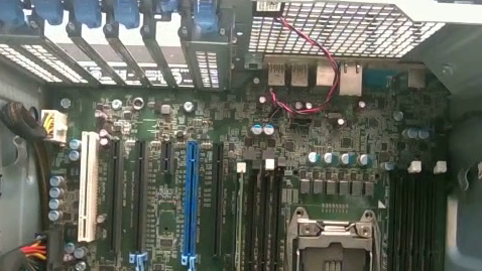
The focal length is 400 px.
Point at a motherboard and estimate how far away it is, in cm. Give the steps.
Position in the image: (184, 189)
Edge pixels: (66, 237), (399, 235)
Span in pixels = √((399 - 66)² + (237 - 235)²) = 333 px
Real span ≈ 27.2 cm
Depth = focal length × real span / span in pixels = 400 × 27.2 / 333 = 32.7 cm
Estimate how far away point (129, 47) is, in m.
0.235
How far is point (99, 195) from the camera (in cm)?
32.7
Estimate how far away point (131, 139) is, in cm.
32.7
